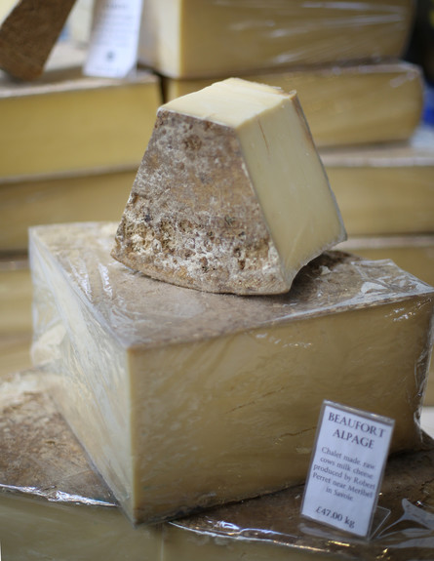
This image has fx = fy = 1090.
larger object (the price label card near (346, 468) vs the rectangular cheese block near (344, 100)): the rectangular cheese block
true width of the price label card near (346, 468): 2 inches
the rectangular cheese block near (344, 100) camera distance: 54 inches
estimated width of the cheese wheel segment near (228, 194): 7 inches
